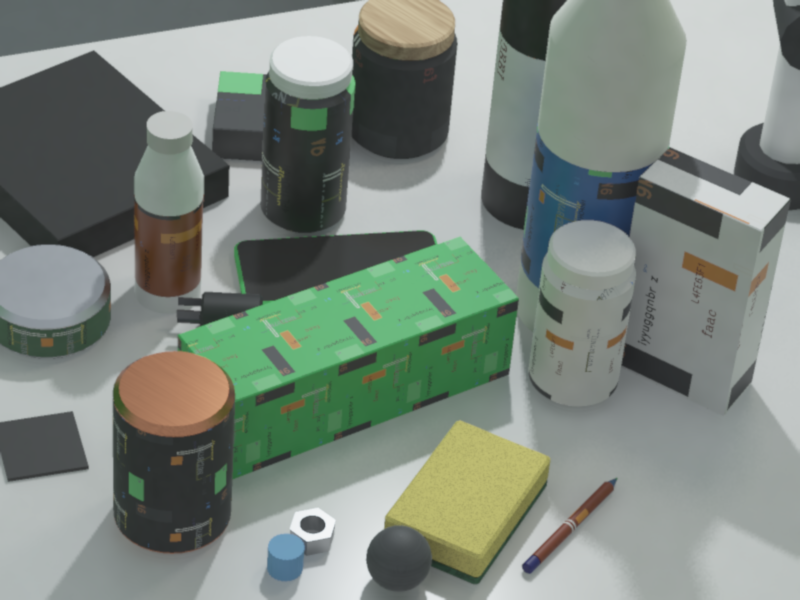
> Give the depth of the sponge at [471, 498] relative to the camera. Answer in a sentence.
Seen from the camera, the sponge at [471, 498] lies at a depth of 164 cm.
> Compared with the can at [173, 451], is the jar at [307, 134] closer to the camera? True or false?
false
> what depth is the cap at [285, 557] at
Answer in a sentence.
The cap at [285, 557] has a depth from the camera of 160 cm.
